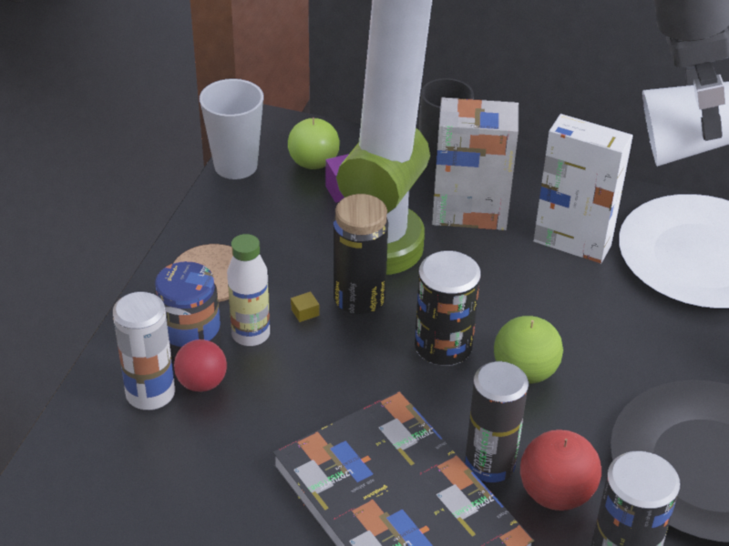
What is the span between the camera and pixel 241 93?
1690 mm

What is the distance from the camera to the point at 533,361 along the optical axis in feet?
4.615

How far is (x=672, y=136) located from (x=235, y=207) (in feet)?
2.017

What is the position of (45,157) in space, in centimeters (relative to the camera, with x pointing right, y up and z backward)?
(-76.1, 27.5, -310.6)

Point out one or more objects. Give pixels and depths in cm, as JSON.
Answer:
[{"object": "can", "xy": [144, 350], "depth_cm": 134.6}, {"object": "bottle", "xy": [248, 292], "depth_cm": 143.0}]

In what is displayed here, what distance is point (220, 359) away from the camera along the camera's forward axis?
141.2cm

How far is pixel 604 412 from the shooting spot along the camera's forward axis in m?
1.423

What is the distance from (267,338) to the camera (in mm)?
1497

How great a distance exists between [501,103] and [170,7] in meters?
2.212

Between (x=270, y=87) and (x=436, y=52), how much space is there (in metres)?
0.998

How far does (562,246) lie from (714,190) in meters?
0.535

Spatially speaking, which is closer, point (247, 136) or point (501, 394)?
point (501, 394)

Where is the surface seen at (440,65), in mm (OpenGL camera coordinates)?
(119, 325, -2045)

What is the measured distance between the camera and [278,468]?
4.446 feet

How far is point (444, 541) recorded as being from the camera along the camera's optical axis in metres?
1.268

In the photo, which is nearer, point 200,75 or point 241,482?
point 241,482

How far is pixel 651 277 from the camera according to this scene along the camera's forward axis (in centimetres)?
156.5

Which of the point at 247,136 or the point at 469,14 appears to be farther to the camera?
the point at 469,14
